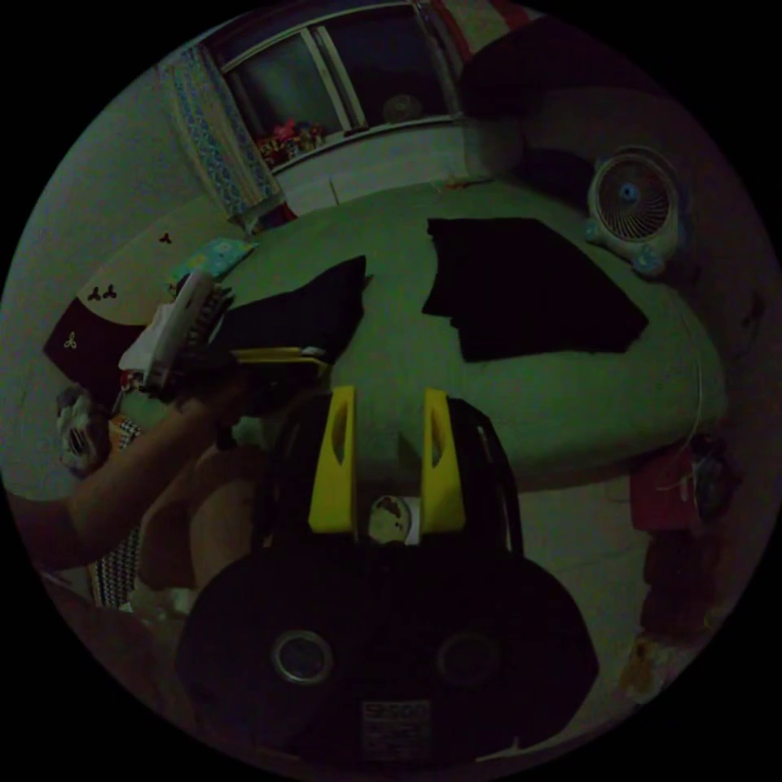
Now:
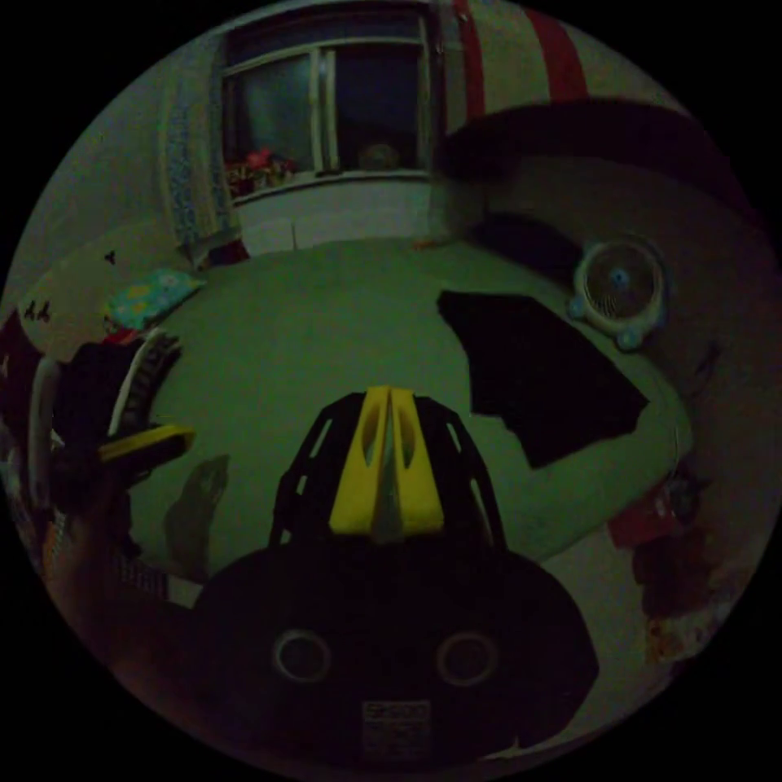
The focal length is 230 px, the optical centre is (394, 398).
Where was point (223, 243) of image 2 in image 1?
[270, 208]
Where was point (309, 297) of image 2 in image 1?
[332, 245]
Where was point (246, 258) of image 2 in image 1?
[294, 218]
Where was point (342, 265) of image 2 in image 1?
[370, 213]
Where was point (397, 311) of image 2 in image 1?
[397, 246]
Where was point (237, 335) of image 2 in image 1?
[273, 283]
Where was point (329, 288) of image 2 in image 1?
[350, 236]
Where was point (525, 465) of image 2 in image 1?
[453, 364]
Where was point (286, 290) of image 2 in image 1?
[317, 242]
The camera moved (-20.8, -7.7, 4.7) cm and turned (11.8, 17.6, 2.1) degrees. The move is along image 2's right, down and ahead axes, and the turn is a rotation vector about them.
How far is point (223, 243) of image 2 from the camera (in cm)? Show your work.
Same point in image 1: (270, 208)
Lens distortion: too large to triangulate
Depth by eye ≈ 129.3 cm
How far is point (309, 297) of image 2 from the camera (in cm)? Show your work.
Same point in image 1: (332, 245)
Lens distortion: too large to triangulate
Depth by eye ≈ 70.8 cm
